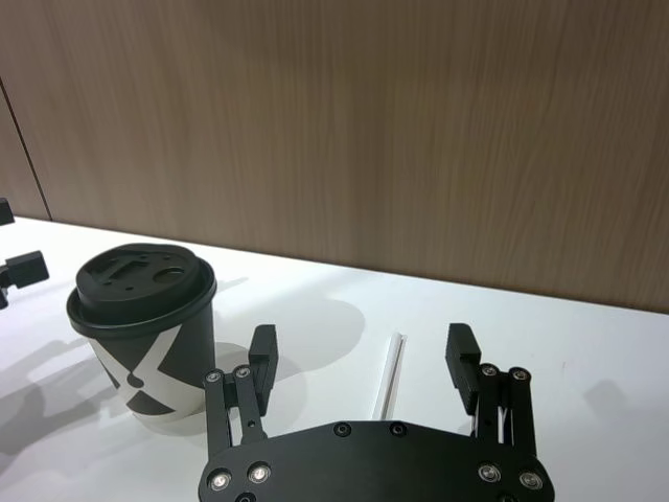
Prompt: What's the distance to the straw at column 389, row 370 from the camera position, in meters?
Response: 0.324 m

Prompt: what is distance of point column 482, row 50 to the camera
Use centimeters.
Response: 32.9 cm

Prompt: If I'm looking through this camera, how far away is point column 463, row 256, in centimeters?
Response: 41.9 cm

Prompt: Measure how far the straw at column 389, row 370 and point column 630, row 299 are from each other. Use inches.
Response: 9.8 in

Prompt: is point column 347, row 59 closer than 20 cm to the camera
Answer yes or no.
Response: no

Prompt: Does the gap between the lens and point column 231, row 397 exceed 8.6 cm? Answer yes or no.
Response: yes

